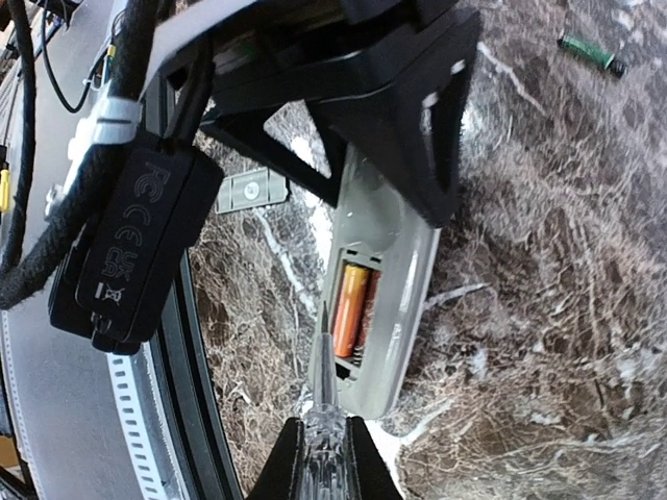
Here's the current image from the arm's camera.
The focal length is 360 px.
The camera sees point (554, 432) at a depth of 13.7 cm.
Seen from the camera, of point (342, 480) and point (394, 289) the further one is point (394, 289).
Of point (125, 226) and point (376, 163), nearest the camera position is point (125, 226).
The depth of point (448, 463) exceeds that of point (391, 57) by 9.3 cm.
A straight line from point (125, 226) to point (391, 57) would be 6.4 cm long.
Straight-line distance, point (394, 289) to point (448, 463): 10.4 cm.
